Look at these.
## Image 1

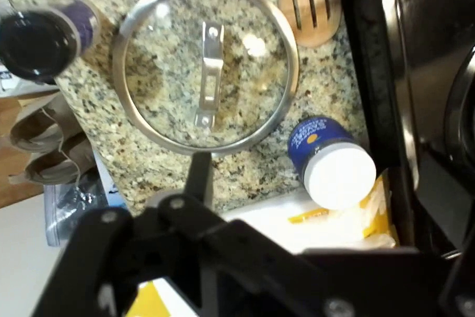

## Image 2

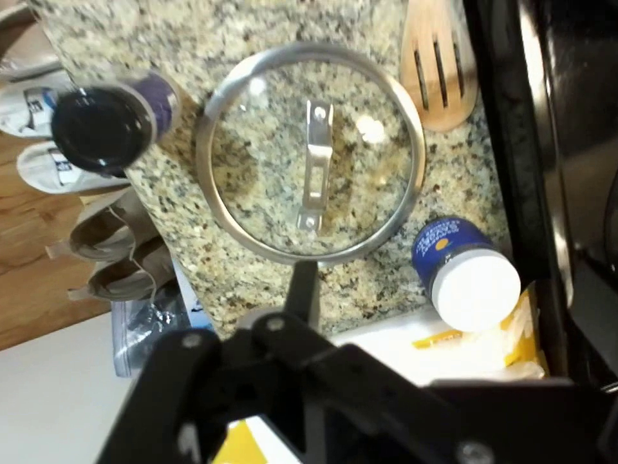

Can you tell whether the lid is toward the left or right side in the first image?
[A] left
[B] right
[B] right
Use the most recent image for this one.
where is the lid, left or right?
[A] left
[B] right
[B] right
